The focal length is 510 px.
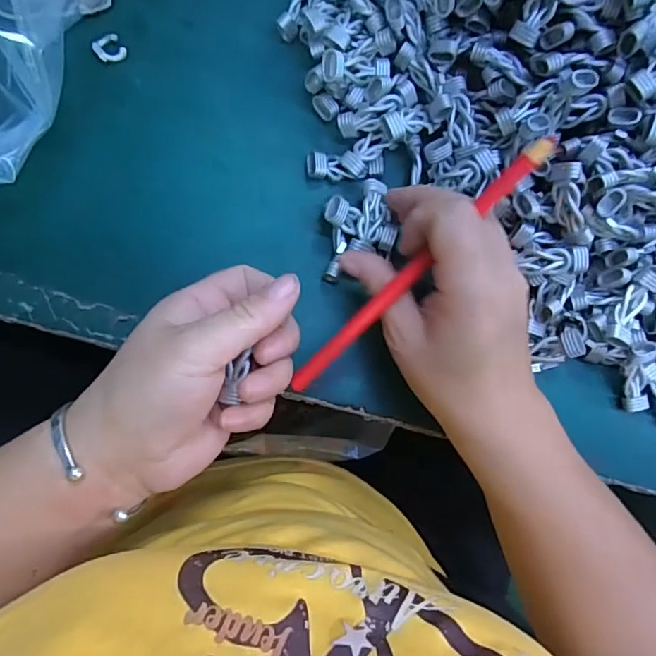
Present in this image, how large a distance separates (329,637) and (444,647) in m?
0.046

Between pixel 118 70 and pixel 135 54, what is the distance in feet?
0.045

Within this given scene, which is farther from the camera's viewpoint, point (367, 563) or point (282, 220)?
point (282, 220)

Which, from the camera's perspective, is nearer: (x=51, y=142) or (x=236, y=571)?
(x=236, y=571)

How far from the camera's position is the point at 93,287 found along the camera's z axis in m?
0.278

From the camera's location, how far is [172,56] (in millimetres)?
292

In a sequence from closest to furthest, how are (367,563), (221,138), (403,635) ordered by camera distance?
(403,635)
(367,563)
(221,138)

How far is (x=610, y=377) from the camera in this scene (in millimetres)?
314

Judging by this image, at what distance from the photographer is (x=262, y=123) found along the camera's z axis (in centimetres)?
29.8

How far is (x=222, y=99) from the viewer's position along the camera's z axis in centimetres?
29.6

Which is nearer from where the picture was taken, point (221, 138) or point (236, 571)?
point (236, 571)

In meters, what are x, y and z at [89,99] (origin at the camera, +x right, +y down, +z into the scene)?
(-0.130, -0.124, 0.277)

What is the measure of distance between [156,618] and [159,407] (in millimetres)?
73

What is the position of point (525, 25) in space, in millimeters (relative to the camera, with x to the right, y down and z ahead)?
(102, -157, 263)

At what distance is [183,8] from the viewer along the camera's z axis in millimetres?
294

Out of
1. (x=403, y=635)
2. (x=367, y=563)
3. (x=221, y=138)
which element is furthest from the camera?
(x=221, y=138)

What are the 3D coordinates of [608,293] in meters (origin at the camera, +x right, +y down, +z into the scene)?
(0.165, -0.020, 0.299)

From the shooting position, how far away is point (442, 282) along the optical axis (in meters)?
0.226

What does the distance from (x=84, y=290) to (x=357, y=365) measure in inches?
6.19

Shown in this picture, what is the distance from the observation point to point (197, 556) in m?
0.202

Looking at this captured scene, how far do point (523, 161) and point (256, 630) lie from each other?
21.8 centimetres

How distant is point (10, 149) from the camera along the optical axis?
234 millimetres

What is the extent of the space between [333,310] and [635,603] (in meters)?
0.211
